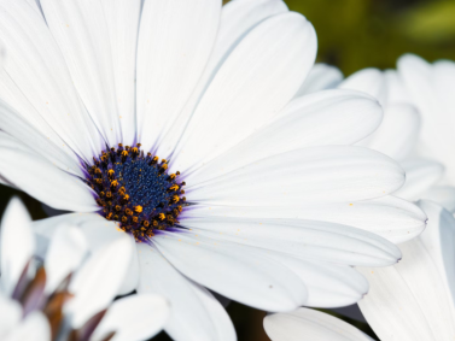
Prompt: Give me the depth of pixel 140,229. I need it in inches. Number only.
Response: 5.8

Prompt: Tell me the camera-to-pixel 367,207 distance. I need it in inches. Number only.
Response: 5.6

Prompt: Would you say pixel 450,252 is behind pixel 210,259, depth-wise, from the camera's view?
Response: Yes.

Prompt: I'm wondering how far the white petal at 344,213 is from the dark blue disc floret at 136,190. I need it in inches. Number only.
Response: 1.2

